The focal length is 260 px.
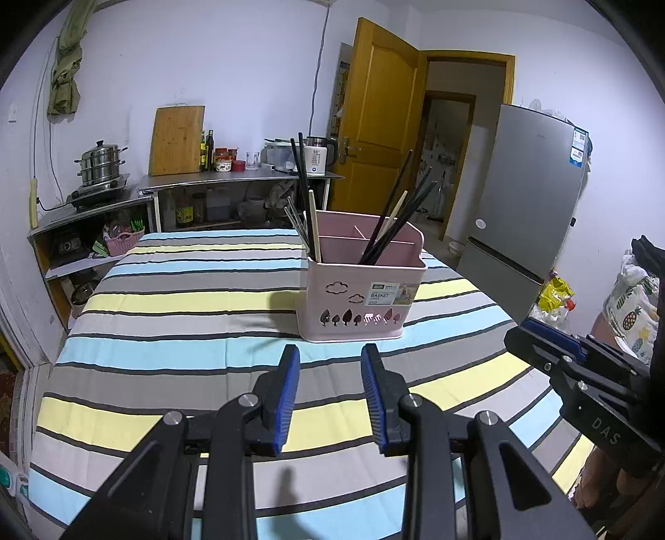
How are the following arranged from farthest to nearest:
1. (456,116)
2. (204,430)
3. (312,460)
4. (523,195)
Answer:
(456,116) → (523,195) → (312,460) → (204,430)

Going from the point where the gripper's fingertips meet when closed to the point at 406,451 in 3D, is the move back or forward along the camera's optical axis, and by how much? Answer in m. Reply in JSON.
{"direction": "back", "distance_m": 0.065}

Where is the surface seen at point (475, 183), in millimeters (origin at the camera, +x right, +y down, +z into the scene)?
(1749, -1214, 2512)

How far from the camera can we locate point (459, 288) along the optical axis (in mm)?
475

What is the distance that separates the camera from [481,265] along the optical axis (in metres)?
1.156

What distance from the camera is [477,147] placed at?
2.321m

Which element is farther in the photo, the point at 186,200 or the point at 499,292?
the point at 186,200

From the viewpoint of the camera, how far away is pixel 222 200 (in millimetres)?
1459

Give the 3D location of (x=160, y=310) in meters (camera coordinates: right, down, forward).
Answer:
(-0.240, 0.035, 0.308)

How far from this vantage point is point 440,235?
3123 millimetres

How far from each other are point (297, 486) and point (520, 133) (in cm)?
142.1

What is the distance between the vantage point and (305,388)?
10.01 inches

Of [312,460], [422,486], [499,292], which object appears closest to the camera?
[422,486]

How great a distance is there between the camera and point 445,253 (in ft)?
8.899

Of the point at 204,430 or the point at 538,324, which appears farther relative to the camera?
the point at 538,324

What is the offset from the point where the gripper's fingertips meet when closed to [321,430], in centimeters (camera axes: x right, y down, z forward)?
(-0.7, 10.2, 8.4)

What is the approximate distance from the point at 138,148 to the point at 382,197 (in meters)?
1.835

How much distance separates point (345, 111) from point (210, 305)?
159.2 cm

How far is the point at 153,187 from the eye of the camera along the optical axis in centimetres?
91.6

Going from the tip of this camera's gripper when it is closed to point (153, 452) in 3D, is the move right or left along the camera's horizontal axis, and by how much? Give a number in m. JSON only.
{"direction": "left", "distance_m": 0.052}

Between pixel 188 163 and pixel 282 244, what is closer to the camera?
pixel 282 244

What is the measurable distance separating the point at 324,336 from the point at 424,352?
138 mm

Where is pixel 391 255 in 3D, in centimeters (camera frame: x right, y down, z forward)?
(8.1, -3.9, 32.5)

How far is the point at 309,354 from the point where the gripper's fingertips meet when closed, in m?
0.172

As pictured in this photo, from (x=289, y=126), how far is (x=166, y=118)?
2.858ft

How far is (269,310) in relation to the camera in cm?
35.4

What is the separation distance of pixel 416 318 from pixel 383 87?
1.817 m
